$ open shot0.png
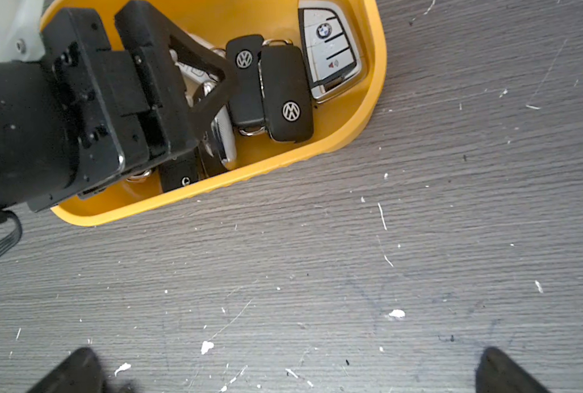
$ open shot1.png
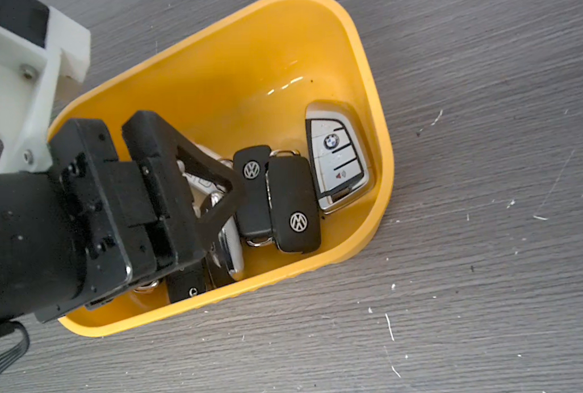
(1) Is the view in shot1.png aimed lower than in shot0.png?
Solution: no
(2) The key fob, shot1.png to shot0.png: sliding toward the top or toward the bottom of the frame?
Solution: toward the top
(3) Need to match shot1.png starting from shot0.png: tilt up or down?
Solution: up
